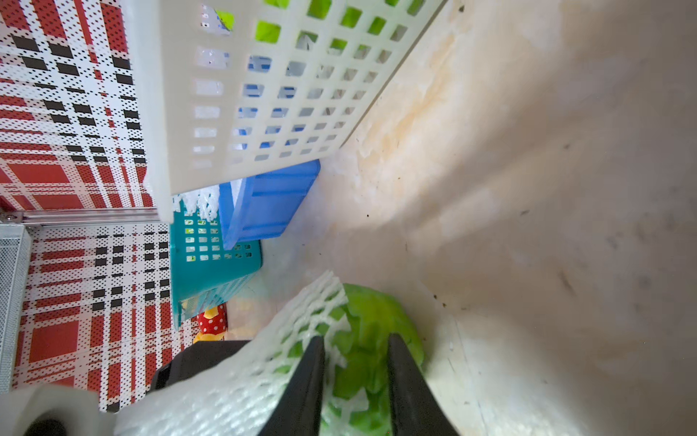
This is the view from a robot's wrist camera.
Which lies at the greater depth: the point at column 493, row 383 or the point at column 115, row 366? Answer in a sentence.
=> Of the pair the point at column 493, row 383 and the point at column 115, row 366, the one farther out is the point at column 115, row 366.
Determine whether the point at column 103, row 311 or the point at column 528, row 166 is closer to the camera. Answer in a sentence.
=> Out of the point at column 103, row 311 and the point at column 528, row 166, closest to the camera is the point at column 528, row 166.
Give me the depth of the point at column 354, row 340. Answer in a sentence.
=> The camera sees the point at column 354, row 340 at a depth of 101mm.
